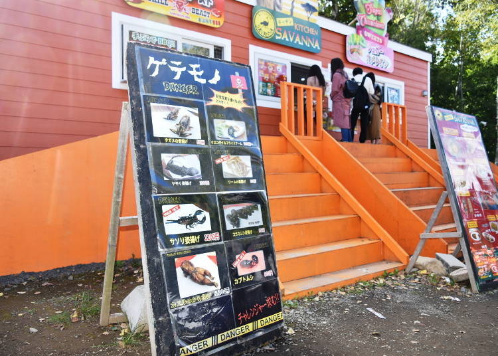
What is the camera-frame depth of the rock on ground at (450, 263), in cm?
489.5
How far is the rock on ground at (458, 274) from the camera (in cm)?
461.7
